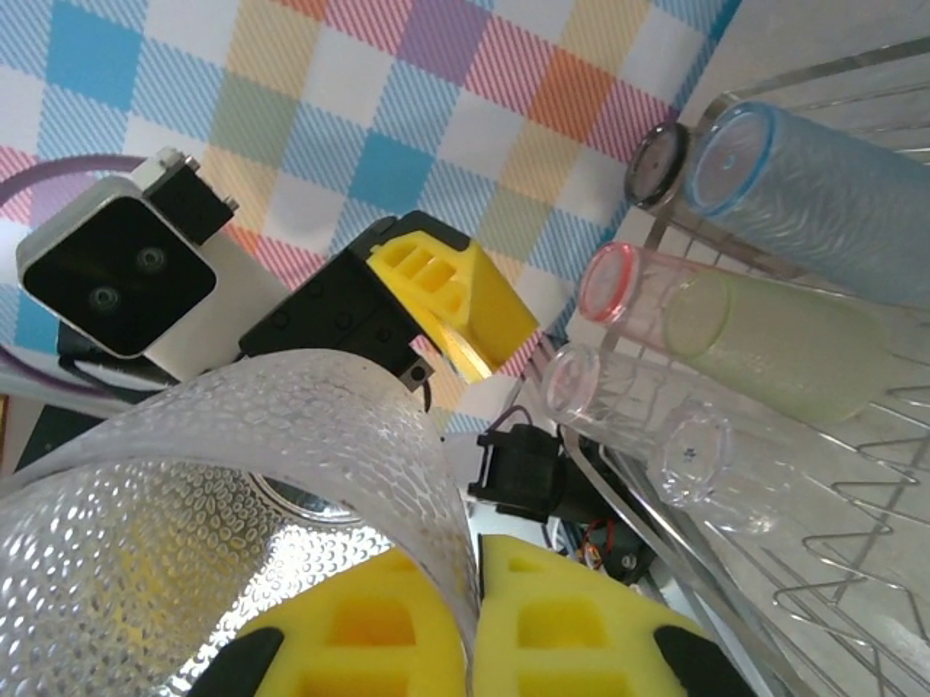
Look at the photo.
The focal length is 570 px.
From the viewpoint of this photo, the pink-rimmed cup at (611, 283) is 39.3 cm away.
The real width of the green cup at (770, 341) is roughly 6.8 cm.
In camera coordinates, the light blue cup at (829, 174) has a depth of 29.4 cm.
